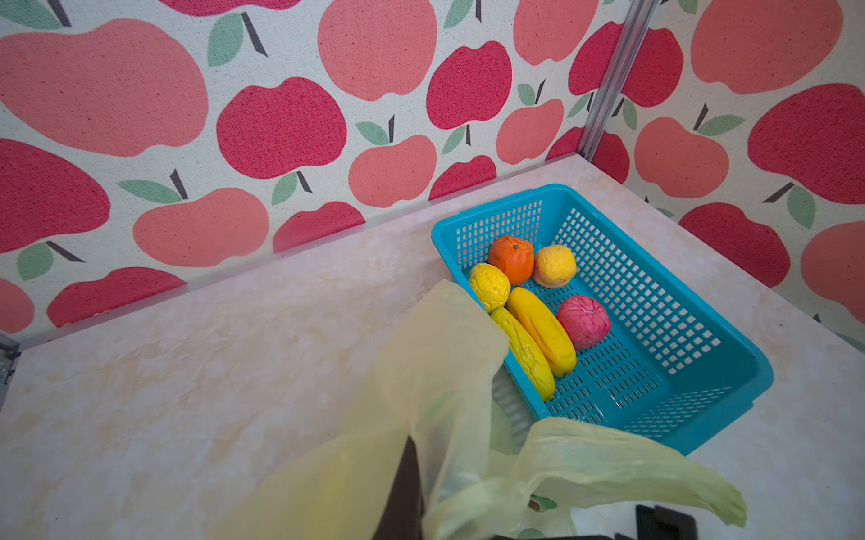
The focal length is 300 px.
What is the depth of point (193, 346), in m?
0.450
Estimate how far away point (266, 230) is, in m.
0.553
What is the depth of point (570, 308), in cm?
42.1
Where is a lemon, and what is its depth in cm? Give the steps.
Location: (488, 280)
Edge pixels: (478, 264), (503, 305)
Size in the image = √((503 - 478)² + (305 - 264)²) = 48 px
Actual size ≈ 6.7 cm
Depth = focal length × actual size / size in the image = 300 × 6.7 / 48 = 41.9 cm
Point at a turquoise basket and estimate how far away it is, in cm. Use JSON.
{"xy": [674, 375], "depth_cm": 40.7}
